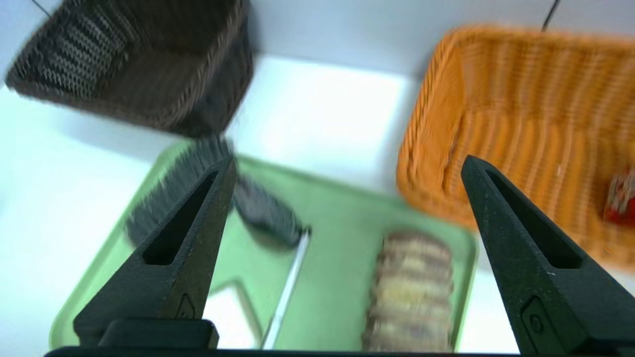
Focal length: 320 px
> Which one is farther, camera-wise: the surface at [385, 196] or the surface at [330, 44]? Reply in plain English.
That would be the surface at [330, 44].
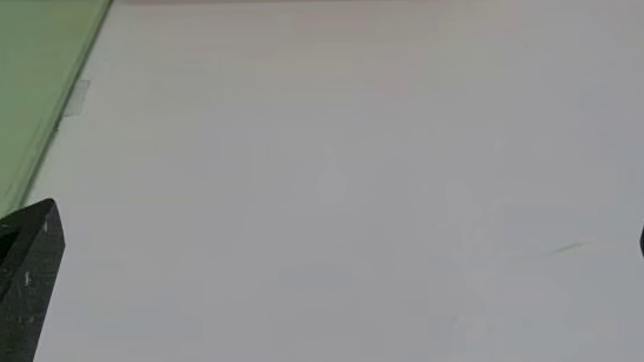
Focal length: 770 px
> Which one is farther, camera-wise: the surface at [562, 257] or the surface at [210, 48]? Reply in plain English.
That would be the surface at [210, 48].
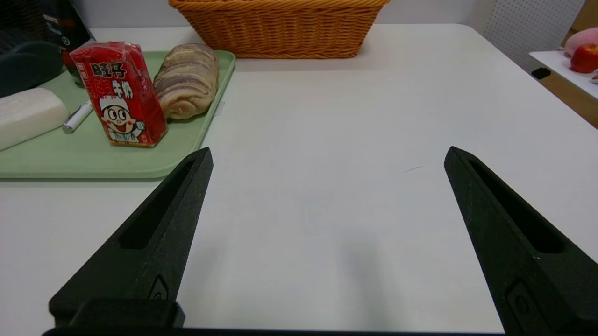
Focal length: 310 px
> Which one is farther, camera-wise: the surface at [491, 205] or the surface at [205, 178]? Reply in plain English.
That would be the surface at [205, 178].
